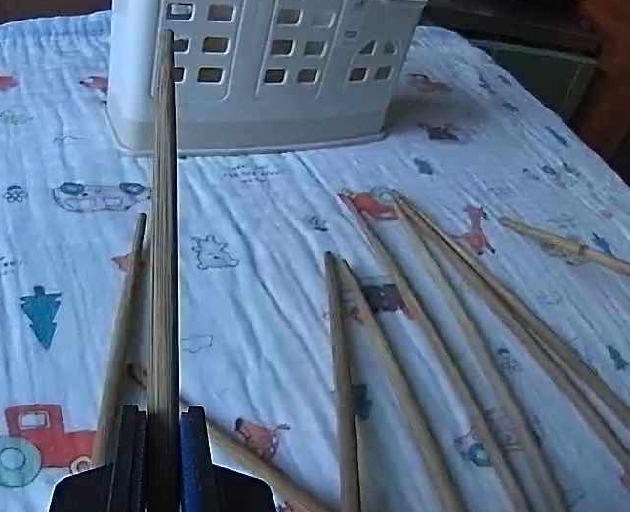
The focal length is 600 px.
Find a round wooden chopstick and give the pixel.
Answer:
[164,268]

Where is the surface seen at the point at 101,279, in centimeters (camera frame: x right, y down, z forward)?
(-9.6, 1.1, 26.0)

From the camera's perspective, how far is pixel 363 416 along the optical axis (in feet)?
0.82

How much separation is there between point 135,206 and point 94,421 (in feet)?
0.43

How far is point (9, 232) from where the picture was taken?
269 millimetres

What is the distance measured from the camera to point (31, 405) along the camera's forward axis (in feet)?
0.68

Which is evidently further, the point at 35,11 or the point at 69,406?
the point at 35,11

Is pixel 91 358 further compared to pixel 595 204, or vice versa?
pixel 595 204

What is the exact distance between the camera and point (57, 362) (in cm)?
22.4

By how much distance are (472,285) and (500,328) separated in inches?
1.17

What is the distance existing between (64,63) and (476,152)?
31.9cm

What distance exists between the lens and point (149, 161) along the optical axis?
33.8 cm

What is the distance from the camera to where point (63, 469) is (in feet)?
0.63

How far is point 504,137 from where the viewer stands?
0.50m

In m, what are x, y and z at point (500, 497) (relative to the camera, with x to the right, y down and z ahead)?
(0.085, 0.101, 0.238)

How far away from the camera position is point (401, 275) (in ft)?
1.03

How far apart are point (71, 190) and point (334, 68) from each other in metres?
0.17

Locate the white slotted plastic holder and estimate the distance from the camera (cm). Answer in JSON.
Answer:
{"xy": [262, 33], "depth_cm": 31.5}

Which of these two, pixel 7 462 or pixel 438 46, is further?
pixel 438 46
